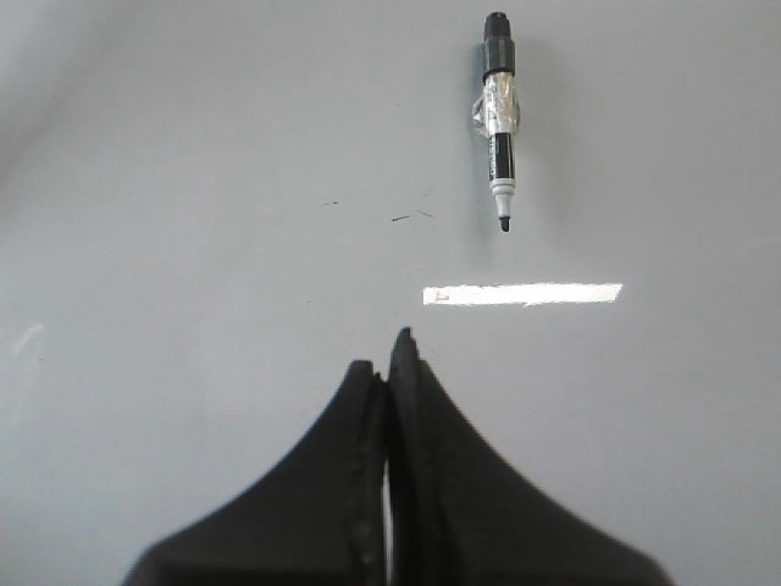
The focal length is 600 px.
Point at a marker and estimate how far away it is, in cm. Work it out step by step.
Pixel: (494, 112)
Endpoints: (477, 122), (518, 122)
Apparent span = 518 − 477 = 41 px
True span ≈ 2.4 cm
Distance = focal length × true span ÷ apparent span = 600 × 2.4 ÷ 41 = 35.1 cm
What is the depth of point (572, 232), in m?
0.369
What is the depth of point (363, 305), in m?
0.362
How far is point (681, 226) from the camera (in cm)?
36.9
